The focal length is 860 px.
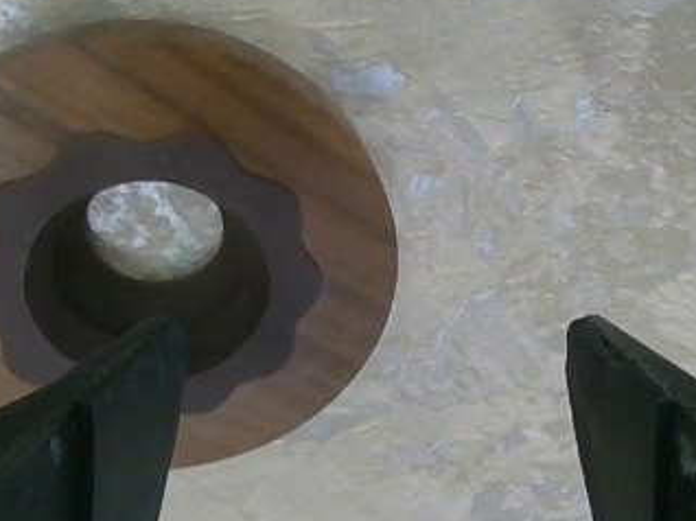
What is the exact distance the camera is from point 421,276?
213 millimetres

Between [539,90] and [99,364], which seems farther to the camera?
[539,90]

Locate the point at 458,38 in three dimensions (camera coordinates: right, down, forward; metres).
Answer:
(0.024, -0.047, 0.182)

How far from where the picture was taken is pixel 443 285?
21.6cm

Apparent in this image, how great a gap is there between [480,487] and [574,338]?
0.126 m

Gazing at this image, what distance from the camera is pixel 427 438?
244 millimetres

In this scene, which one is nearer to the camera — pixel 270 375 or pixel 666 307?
pixel 270 375

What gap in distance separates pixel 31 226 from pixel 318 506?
0.129 m

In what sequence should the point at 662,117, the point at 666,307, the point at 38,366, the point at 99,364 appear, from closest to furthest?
the point at 99,364, the point at 38,366, the point at 662,117, the point at 666,307

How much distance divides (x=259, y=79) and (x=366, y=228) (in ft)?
0.124

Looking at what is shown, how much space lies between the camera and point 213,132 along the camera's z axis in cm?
15.7

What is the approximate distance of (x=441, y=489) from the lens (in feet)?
0.838

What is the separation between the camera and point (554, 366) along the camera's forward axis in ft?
0.777

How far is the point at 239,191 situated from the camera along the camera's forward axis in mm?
164

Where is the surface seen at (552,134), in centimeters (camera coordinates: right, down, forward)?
(4.8, -2.9, 19.8)

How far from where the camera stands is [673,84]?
19.6 cm

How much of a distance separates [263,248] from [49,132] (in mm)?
45

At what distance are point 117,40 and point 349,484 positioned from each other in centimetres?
15.0

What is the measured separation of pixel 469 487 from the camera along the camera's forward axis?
0.258 metres

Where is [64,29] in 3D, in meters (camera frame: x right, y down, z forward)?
(-0.051, -0.041, 0.154)

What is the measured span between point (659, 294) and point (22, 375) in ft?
0.523

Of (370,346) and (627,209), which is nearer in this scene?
(370,346)

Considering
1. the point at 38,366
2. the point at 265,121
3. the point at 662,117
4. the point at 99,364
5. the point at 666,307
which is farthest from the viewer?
the point at 666,307
